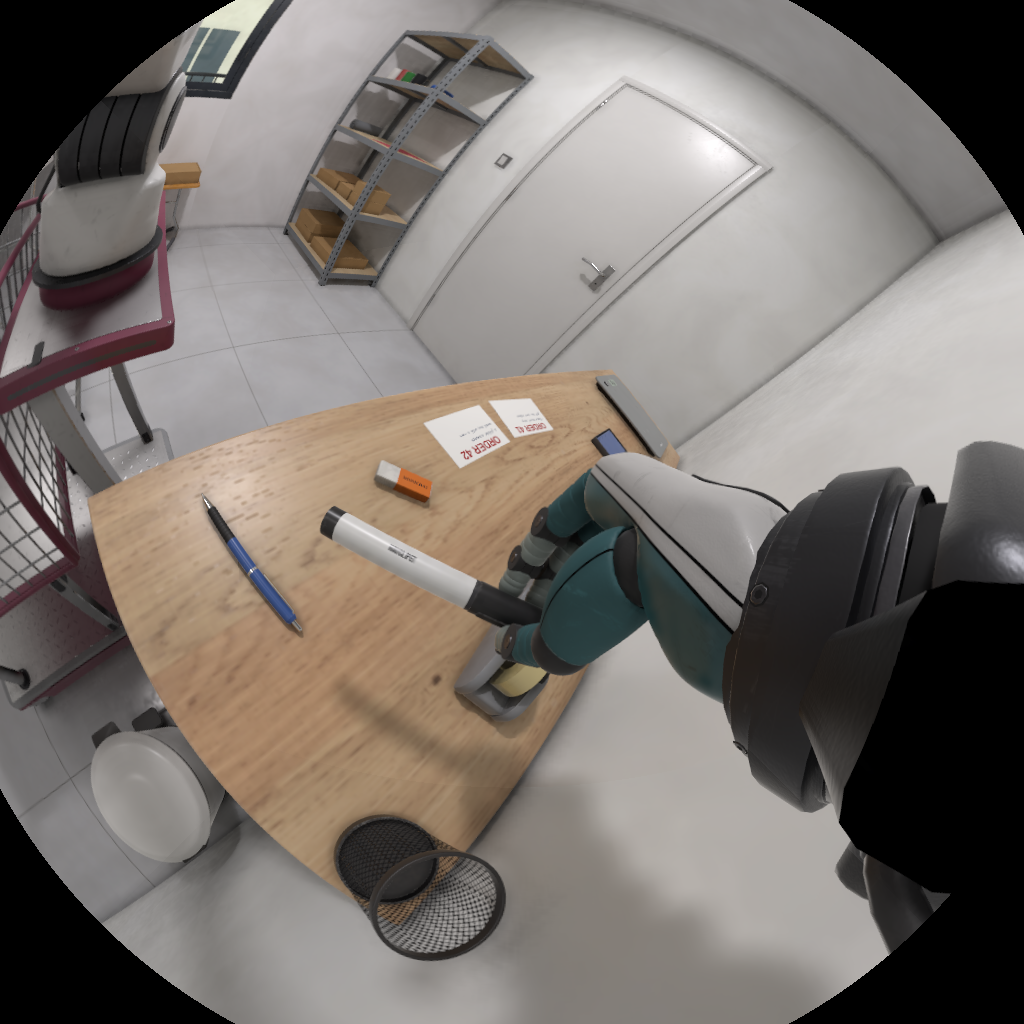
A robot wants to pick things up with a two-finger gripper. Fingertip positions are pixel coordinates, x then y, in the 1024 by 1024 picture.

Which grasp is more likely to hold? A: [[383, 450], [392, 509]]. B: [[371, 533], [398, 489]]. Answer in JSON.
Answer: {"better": "A", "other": "finger_hits_object"}

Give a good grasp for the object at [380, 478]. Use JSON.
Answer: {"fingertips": [[368, 471], [433, 494]]}

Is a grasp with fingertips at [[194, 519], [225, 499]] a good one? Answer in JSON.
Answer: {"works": false, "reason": "off_balance"}

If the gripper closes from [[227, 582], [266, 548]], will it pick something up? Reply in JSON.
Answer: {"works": true}

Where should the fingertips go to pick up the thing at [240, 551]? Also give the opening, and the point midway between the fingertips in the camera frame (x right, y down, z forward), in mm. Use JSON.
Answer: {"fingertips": [[230, 575], [261, 552]], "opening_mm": 33, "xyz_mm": [-206, 40, 216]}

